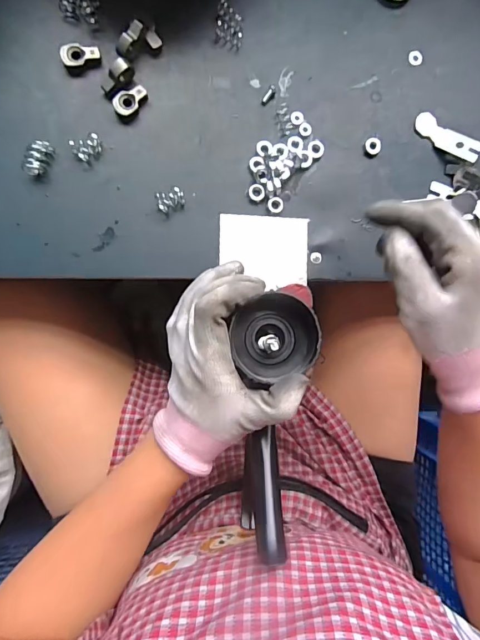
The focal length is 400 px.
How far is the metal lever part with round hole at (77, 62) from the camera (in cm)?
31.6
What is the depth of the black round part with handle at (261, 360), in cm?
28.2
